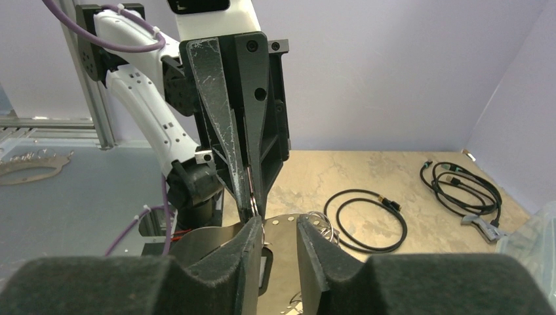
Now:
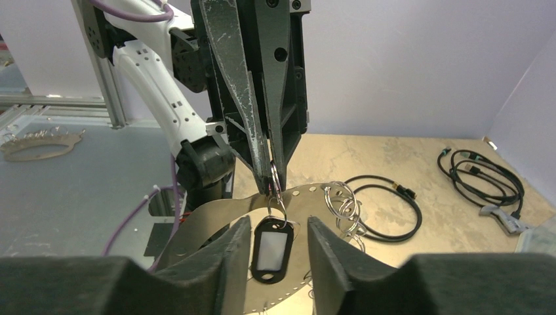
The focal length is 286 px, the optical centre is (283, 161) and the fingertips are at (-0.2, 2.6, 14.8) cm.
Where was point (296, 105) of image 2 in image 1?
[277, 136]
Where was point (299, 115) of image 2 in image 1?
[281, 144]
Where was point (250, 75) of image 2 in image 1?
[232, 114]
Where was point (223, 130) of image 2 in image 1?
[211, 159]
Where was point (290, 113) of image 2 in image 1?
[271, 145]
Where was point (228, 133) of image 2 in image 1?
[215, 162]
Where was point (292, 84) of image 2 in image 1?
[272, 118]
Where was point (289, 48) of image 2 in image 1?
[268, 87]
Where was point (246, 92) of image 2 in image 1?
[229, 130]
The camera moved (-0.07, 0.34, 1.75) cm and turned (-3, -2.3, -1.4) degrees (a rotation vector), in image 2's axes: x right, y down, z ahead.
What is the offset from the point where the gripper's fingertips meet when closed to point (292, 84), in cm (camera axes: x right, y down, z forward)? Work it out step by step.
Match in image 1: (272, 118)
Lens distortion: too large to triangulate
Depth by eye: about 19.7 cm
Right of the camera = (x - centre x) * depth / focal length = (292 - 283) * 19.7 / 286 = 0.6 cm
Down from the camera = (y - centre y) * depth / focal length = (84 - 161) * 19.7 / 286 = -5.3 cm
Offset = (right, down, depth) - fingertips = (0.6, -5.3, 19.7) - (-0.2, 2.6, 14.8) = (0.8, -7.9, 4.9) cm
Between the fingers? no
